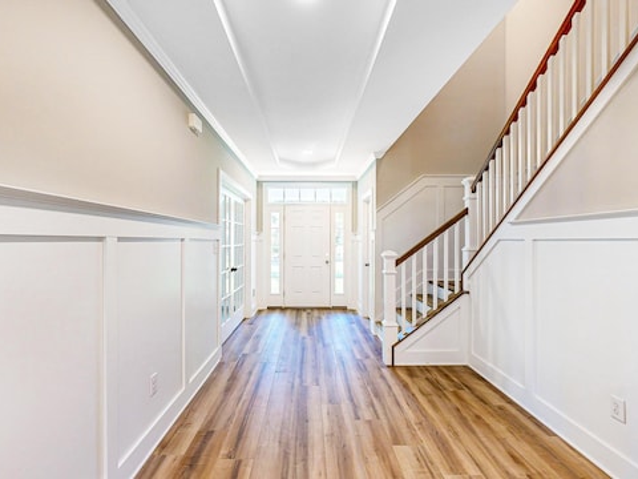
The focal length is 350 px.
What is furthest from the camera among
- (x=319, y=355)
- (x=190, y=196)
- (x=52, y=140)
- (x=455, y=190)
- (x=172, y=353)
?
(x=455, y=190)

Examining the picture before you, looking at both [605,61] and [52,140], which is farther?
[605,61]

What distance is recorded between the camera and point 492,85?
15.4ft

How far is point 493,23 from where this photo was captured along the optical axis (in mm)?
1834

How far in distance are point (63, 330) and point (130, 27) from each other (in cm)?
148

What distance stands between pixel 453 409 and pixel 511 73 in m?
4.32

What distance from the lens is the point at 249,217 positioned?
555cm

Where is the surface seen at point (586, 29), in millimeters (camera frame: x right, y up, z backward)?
(1596, 1251, -2126)

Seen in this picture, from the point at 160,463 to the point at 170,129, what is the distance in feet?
6.51

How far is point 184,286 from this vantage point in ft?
8.22

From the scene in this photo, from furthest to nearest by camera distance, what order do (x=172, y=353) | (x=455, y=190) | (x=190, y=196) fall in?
(x=455, y=190), (x=190, y=196), (x=172, y=353)

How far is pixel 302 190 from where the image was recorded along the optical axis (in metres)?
6.21

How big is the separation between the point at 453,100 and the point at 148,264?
437 centimetres

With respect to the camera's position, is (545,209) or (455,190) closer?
(545,209)

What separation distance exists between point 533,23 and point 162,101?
188 inches

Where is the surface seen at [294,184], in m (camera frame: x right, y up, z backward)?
(-0.43, 0.96, -6.06)

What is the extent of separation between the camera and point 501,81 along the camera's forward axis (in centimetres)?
471

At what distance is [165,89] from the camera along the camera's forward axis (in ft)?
7.27

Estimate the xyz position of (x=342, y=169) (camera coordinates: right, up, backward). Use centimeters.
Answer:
(36, 111, -559)

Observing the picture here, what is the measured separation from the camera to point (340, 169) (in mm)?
5590

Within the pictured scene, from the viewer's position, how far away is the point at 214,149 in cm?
336

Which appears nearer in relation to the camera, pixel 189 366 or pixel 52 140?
pixel 52 140

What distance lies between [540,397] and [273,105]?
3.01 meters
